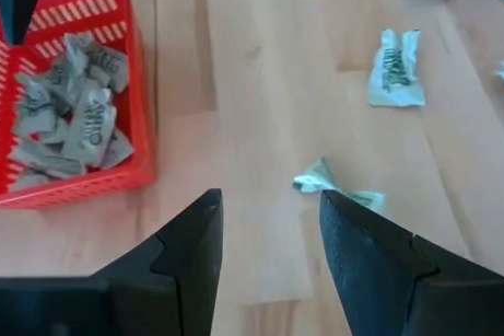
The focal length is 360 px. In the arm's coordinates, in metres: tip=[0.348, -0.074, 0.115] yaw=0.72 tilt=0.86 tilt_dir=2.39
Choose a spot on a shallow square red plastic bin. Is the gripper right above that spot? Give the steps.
Shallow square red plastic bin: pixel (85, 4)
Spot straight below the gripper: (280, 266)
Gap right in the image ~ -0.130 m
Gap up in the image ~ 0.174 m
Image right, in the arm's axes = (cos(yaw), sin(yaw)) = (cos(0.72), sin(0.72)) = (0.752, 0.659)
Image up, in the arm's axes = (-sin(yaw), cos(yaw)) = (-0.659, 0.752)
Move = gap right * image right + gap up * image up = -0.130 * (0.752, 0.659) + 0.174 * (-0.659, 0.752) = (-0.212, 0.045) m
New position = tip + move = (0.348, -0.074) + (-0.212, 0.045) = (0.136, -0.029) m
Length of the move = sqrt((-0.212)**2 + 0.045**2) = 0.217 m
Lined up (within 0.02 m)? 0.217 >= 0.02, so no
